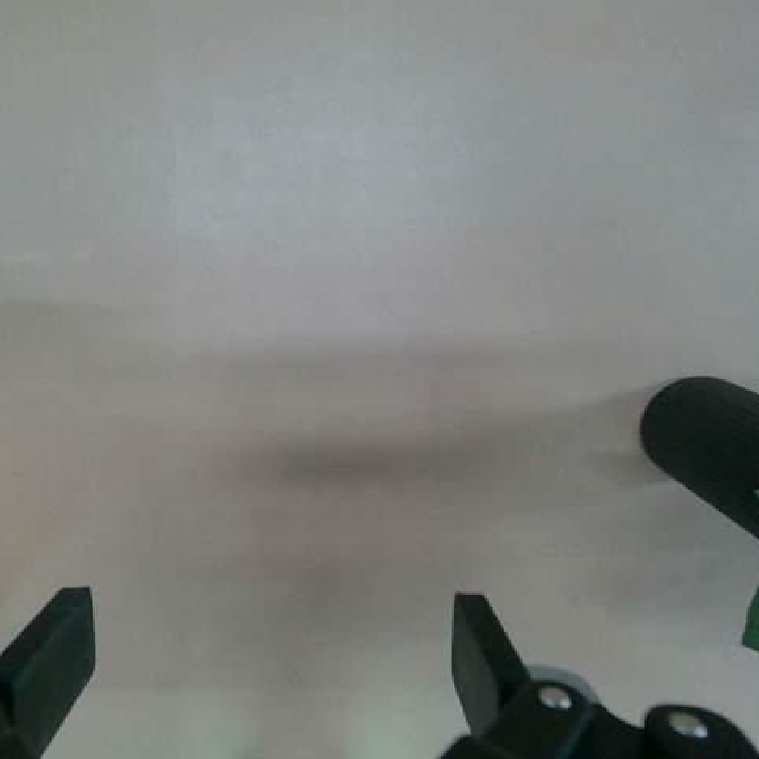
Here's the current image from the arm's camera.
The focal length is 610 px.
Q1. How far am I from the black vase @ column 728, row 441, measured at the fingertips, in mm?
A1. approx. 388 millimeters

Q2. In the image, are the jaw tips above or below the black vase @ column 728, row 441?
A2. below

